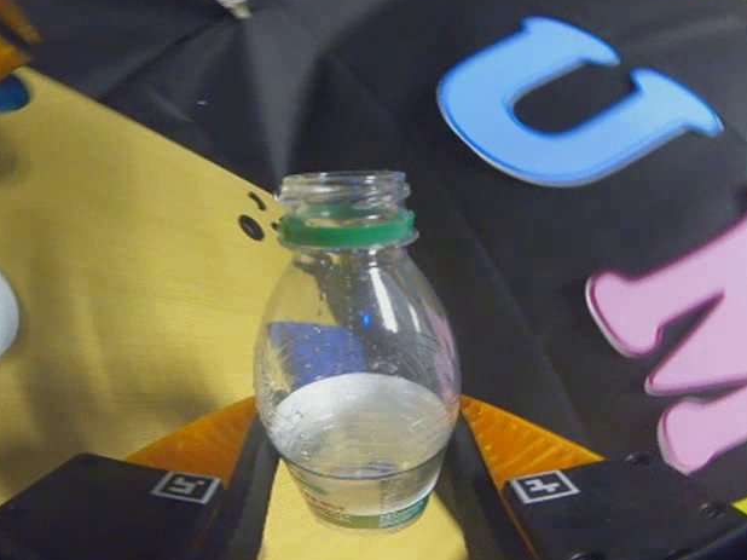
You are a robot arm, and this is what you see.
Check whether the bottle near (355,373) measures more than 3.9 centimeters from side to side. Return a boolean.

True

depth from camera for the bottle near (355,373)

9.2 centimeters.

